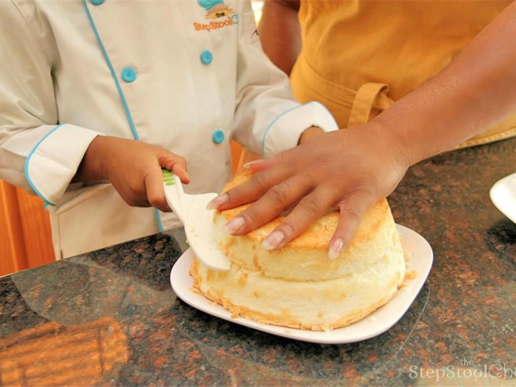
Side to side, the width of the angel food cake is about 225 mm.
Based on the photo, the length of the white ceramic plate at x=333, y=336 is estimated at 263 mm.
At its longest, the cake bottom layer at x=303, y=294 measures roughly 217 mm.
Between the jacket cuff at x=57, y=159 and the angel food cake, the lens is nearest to the angel food cake.
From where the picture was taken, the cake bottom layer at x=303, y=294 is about 857 mm away.
